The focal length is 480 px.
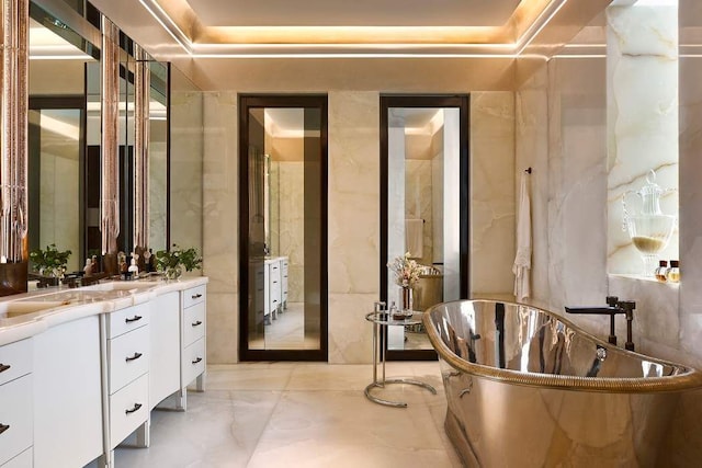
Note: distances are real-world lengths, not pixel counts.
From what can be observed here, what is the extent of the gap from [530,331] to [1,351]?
274cm

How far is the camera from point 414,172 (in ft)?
14.5

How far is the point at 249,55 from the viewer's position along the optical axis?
13.6 ft

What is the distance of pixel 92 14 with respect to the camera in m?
2.82

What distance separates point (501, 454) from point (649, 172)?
5.80ft

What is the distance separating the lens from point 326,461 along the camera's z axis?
8.03ft

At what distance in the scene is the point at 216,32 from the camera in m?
4.19

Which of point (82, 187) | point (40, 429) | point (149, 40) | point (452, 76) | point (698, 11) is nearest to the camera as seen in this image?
point (40, 429)

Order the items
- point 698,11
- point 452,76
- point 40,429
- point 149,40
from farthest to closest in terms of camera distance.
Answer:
point 452,76
point 149,40
point 698,11
point 40,429

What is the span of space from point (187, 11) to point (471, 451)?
3.84 meters

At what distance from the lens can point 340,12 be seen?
3.71m

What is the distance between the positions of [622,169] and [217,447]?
2706 mm

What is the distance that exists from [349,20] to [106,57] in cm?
185

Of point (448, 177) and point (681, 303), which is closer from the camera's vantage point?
point (681, 303)

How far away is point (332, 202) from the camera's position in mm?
4312

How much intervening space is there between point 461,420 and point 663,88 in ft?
6.86

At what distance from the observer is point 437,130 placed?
14.5 ft

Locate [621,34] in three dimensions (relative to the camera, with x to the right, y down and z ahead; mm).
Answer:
(1523, -1124, 2693)

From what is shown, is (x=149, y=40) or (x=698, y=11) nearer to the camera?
(x=698, y=11)

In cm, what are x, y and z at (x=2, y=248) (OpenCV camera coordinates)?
(-158, 6, 216)

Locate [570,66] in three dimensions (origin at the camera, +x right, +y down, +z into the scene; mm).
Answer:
(1448, -1105, 3148)

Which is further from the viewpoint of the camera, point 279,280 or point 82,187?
point 279,280

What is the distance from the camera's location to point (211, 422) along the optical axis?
293 centimetres
